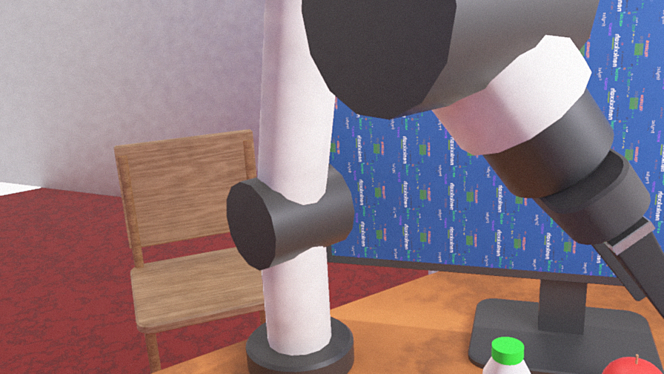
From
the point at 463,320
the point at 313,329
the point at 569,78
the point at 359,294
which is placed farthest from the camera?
the point at 359,294

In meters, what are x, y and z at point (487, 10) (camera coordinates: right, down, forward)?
(0.064, -0.073, 0.261)

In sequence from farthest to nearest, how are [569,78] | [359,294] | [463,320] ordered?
[359,294] → [463,320] → [569,78]

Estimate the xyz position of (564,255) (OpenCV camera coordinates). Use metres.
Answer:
(0.282, 0.083, 0.765)

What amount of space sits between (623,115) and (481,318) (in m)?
0.323

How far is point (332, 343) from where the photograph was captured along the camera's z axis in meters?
0.765

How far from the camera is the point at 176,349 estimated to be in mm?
2369

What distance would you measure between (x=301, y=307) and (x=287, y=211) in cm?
12.6

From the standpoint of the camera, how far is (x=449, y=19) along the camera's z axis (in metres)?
0.252

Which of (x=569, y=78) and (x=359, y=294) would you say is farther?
(x=359, y=294)

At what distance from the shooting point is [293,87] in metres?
0.621

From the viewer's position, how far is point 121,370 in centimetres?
225.6

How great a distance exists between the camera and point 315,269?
72.2cm

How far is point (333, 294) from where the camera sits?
272.4 cm

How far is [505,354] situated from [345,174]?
315 mm

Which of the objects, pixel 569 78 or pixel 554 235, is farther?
pixel 554 235

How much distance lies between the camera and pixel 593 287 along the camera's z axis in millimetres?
939

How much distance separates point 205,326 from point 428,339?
184.4 centimetres

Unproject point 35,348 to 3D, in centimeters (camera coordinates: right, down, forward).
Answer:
(-114.3, 62.2, 243.2)

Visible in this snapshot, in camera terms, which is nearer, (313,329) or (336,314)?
(313,329)

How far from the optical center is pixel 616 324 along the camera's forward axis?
2.686 feet

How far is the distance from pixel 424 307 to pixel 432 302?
0.065 feet

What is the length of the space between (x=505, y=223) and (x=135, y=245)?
4.732ft
